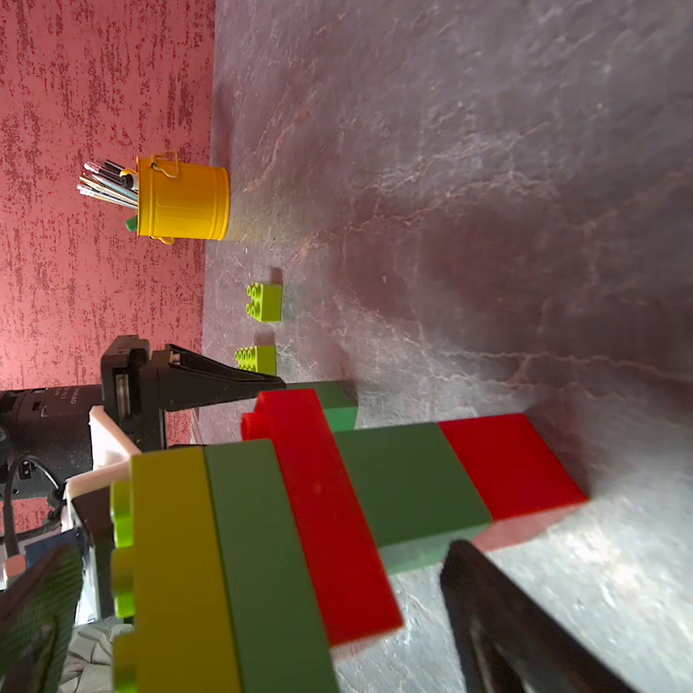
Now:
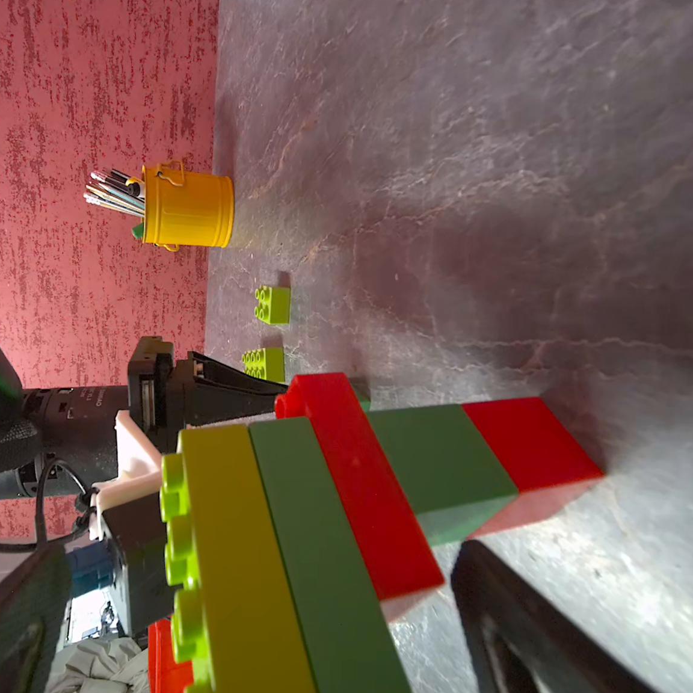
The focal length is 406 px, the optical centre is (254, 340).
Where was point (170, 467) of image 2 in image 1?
[118, 495]
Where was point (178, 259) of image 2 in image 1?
[176, 251]
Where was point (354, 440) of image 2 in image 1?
[319, 464]
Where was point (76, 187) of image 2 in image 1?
[72, 178]
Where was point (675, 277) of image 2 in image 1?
[668, 293]
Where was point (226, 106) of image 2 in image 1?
[223, 95]
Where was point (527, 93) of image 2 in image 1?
[518, 88]
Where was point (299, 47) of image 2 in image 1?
[293, 34]
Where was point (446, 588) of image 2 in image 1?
[428, 603]
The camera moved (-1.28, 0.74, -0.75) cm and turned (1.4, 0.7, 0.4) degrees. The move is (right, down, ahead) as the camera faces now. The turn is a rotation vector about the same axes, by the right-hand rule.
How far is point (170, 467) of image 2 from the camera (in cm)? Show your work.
Match in image 1: (118, 495)
Lens distortion: small, but non-square pixels can throw off triangulation
Depth ~ 11.0 cm
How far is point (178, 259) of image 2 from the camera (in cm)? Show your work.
Match in image 1: (176, 251)
Lens distortion: small
Without the rotation = (176, 251) rotated by (-1.4, -0.7, -0.4) degrees = (171, 262)
Disparity in x = 171 - 178 = -7 px, too small to triangulate
Depth ~ 75.7 cm
